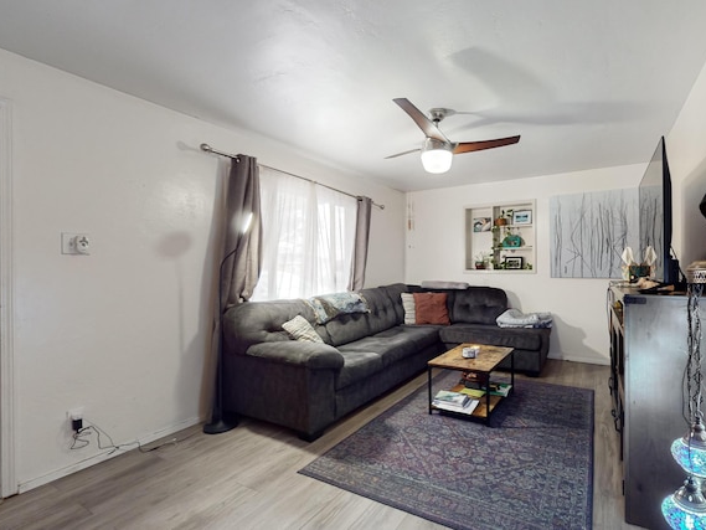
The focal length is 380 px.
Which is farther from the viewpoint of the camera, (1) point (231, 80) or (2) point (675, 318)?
(1) point (231, 80)

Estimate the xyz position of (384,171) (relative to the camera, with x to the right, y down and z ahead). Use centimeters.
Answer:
(37, -113, 462)

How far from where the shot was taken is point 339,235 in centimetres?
450

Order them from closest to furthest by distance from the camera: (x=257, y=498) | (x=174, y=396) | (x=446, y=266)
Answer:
(x=257, y=498), (x=174, y=396), (x=446, y=266)

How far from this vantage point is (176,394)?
2793mm

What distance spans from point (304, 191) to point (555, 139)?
2.40 m

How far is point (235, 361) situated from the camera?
9.64 ft

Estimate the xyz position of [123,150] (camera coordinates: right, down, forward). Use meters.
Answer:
(-1.52, -0.75, 2.47)

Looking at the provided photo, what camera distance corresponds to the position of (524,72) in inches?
89.5

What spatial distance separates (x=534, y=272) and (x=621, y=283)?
168 cm

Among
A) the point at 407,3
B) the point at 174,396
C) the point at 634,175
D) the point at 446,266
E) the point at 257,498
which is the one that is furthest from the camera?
the point at 446,266

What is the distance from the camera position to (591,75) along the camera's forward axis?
232cm

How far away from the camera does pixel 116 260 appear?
2440 millimetres

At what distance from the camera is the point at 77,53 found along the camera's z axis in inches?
79.5

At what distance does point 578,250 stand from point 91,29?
4959 mm

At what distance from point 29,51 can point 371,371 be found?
2.99 metres

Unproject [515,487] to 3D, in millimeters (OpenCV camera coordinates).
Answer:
(880, 1207, 2083)

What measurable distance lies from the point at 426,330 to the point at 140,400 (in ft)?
9.58

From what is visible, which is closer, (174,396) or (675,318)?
(675,318)

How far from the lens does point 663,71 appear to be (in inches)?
89.2

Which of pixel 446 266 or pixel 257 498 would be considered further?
pixel 446 266

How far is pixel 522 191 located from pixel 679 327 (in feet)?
11.7

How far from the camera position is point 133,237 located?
253 cm
